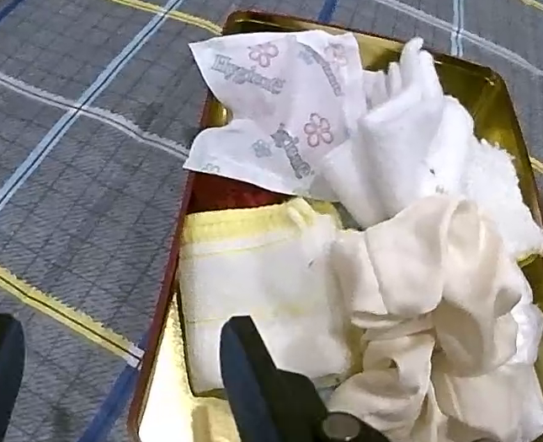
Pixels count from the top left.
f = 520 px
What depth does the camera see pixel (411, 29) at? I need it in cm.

Approx. 37.4 cm

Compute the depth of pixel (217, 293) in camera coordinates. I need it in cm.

Approx. 19.8 cm

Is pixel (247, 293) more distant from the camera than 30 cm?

Nope

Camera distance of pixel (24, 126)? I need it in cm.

Approx. 26.3 cm

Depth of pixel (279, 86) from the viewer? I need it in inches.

Approx. 8.7 in

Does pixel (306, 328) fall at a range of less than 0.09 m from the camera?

Nope

